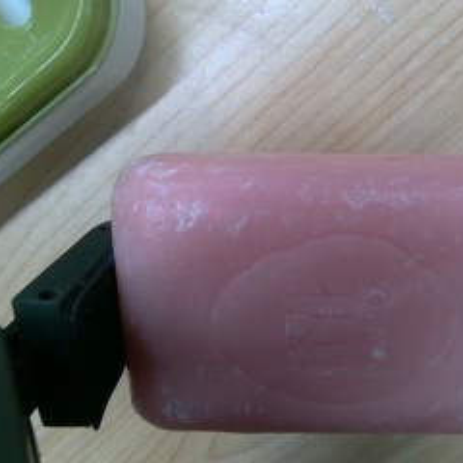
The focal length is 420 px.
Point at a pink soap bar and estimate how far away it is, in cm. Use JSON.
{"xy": [336, 276], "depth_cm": 6.3}
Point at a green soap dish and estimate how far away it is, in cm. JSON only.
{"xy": [29, 56], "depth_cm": 8.5}
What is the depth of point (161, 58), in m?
0.119
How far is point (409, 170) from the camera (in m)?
0.063
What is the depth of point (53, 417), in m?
0.067
